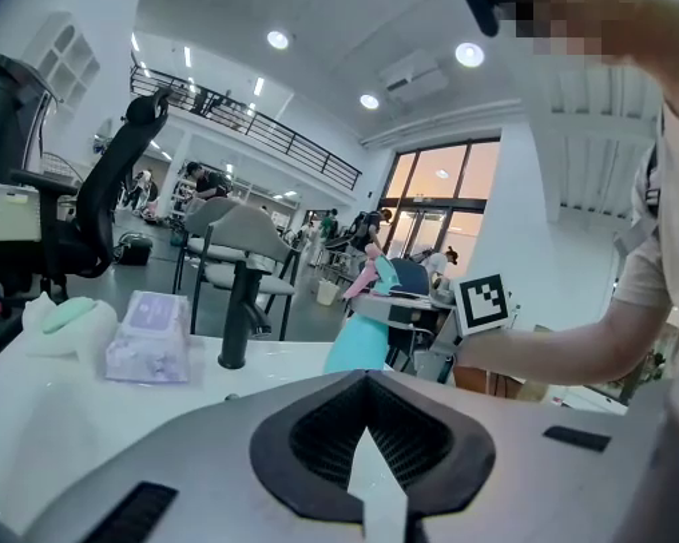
**Question:** Camera-to-surface at (448,114) range? [metres] A rough figure will do.
**Answer:** 3.6

**Question:** Camera-to-surface at (306,348) range? [metres] A rough figure will do.
**Answer:** 0.4

**Question:** Camera-to-surface at (464,174) range? [metres] A rough figure will do.
**Answer:** 3.9

**Question:** Camera-to-surface at (444,225) range? [metres] A rough figure will do.
**Answer:** 4.1

**Question:** Camera-to-surface at (384,162) range? [metres] A rough figure will do.
**Answer:** 5.8

**Question:** Camera-to-surface at (356,113) range? [metres] A rough figure will do.
**Answer:** 5.3

**Question:** The surface at (278,305): less than 5 metres from camera?
**Answer:** Yep

**Question:** If you measured straight from the spray bottle at (361,335) to the surface at (384,162) with a ruler, what would you get? [metres] A rough figure will do.
**Answer:** 6.8

